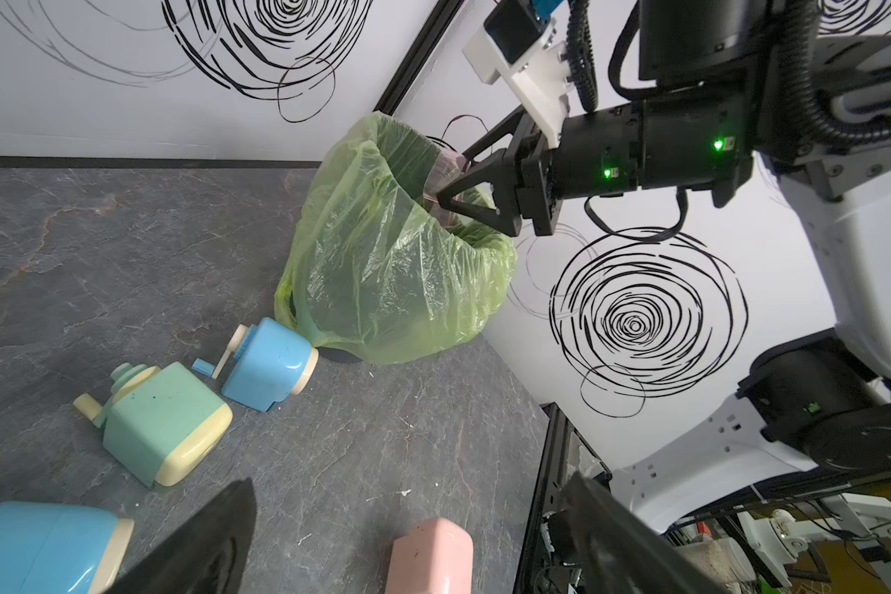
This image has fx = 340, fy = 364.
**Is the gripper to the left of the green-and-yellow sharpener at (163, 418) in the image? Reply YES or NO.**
NO.

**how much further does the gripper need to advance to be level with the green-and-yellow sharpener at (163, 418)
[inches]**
4.5 in or so.

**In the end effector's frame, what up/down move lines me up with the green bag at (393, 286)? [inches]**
Shift 1.3 in down.

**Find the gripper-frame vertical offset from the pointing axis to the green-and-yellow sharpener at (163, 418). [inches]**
Move the gripper 3.4 in down.

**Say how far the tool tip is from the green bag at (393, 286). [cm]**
That's about 21.0 cm.

